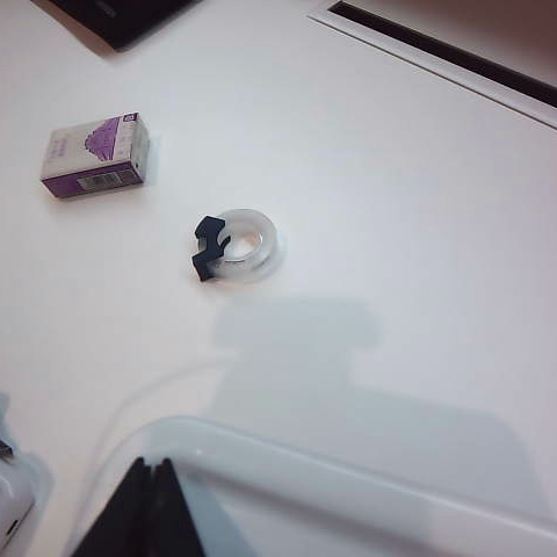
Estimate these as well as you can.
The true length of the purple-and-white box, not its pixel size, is 82 mm.
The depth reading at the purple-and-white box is 390 mm.
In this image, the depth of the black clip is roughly 323 mm.
